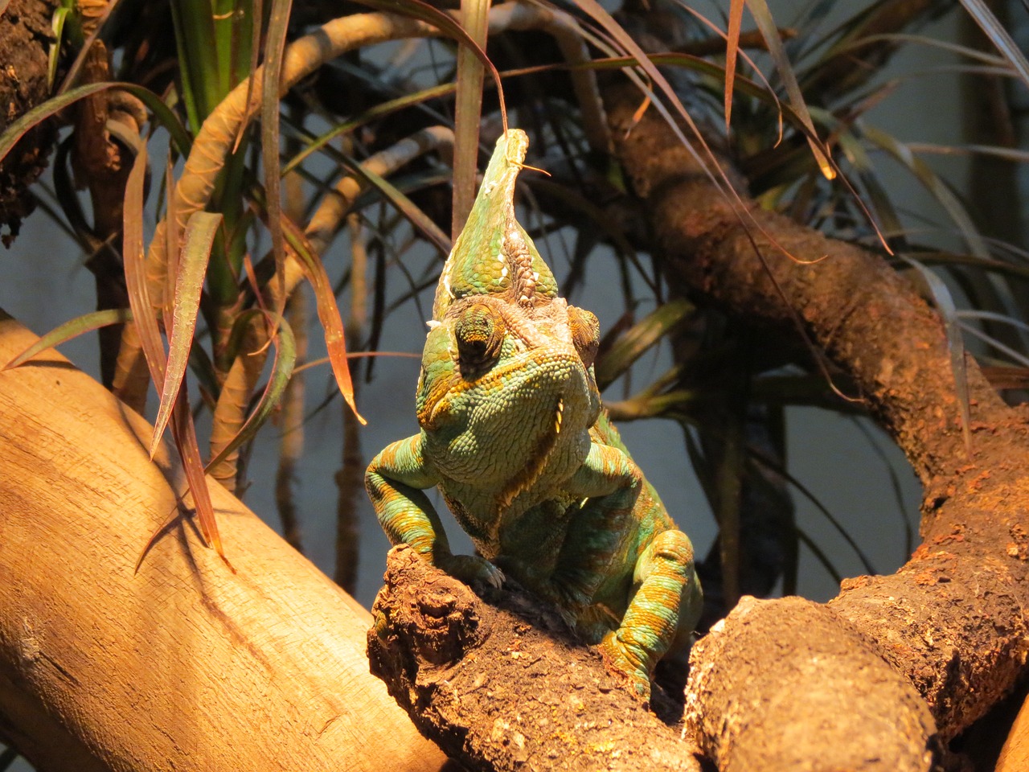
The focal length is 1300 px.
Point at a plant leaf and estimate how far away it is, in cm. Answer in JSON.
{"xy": [186, 311], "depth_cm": 33.5}
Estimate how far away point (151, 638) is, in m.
0.331
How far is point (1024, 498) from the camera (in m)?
0.358
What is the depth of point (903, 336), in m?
0.437
